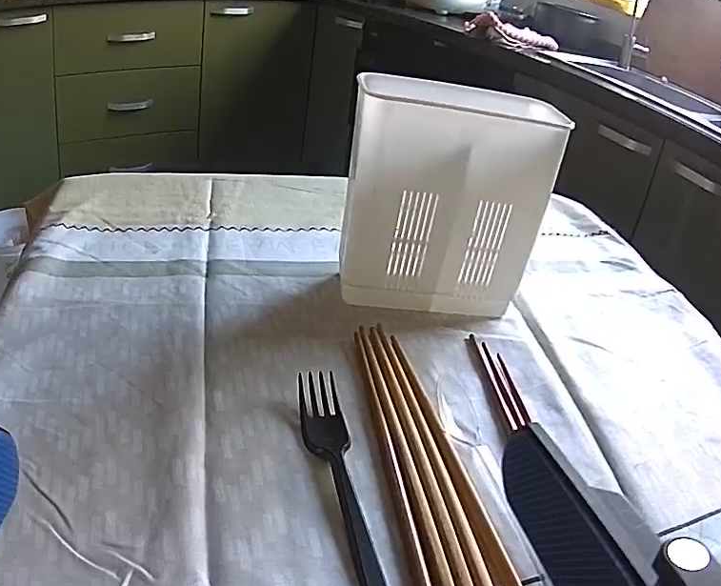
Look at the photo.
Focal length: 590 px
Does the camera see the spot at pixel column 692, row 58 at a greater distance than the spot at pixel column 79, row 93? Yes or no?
No
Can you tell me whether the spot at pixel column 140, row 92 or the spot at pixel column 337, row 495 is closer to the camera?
spot at pixel column 337, row 495
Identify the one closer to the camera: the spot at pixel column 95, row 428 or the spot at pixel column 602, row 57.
spot at pixel column 95, row 428
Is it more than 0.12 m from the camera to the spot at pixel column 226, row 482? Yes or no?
Yes
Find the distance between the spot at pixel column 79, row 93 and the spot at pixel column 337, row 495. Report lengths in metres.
1.66
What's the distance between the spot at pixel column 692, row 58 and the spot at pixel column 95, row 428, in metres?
1.61
